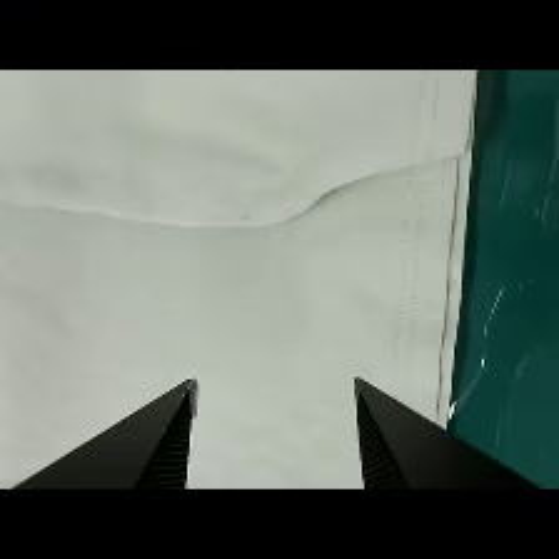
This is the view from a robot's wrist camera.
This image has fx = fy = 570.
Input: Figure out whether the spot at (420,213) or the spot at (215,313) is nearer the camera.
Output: the spot at (420,213)
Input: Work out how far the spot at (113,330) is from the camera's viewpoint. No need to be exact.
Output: 375 mm
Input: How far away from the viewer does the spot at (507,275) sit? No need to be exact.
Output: 277 mm
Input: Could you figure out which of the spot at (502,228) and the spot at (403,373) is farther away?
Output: the spot at (403,373)
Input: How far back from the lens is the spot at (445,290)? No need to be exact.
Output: 291 mm
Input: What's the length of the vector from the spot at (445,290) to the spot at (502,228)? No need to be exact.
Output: 40 mm
